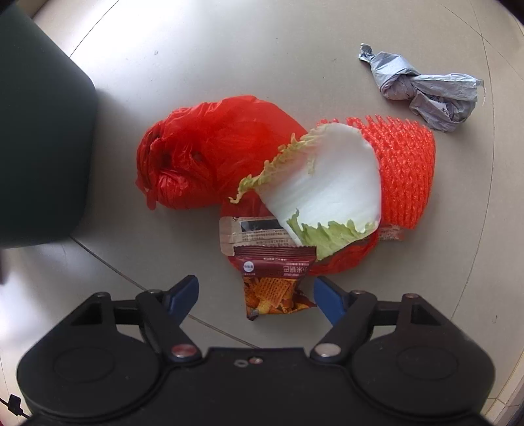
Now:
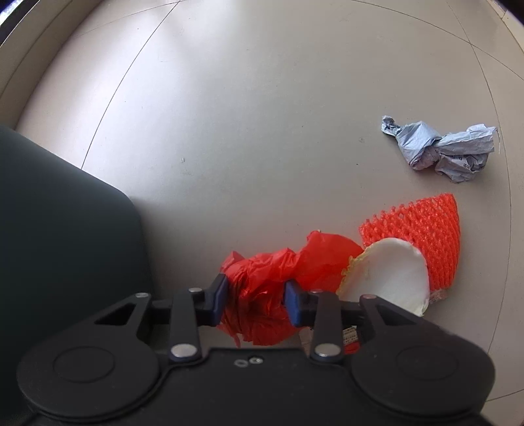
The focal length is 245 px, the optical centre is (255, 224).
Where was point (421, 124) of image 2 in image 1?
[399, 56]
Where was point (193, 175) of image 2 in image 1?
[160, 66]
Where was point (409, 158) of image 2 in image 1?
[380, 83]
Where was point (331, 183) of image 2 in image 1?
[292, 87]
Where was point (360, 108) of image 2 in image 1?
[340, 36]
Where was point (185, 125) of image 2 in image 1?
[169, 27]
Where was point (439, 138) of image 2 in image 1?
[416, 73]
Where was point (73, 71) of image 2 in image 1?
out of view
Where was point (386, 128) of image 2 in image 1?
[363, 55]
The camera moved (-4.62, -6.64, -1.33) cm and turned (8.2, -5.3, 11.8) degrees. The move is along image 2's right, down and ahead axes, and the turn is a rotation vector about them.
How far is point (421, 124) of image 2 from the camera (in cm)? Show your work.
Same point in image 1: (399, 56)
Lens distortion: too large to triangulate
Estimated depth ≈ 19.2 cm
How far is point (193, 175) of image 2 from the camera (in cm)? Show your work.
Same point in image 1: (160, 66)
Lens distortion: too large to triangulate
Estimated depth ≈ 26.3 cm
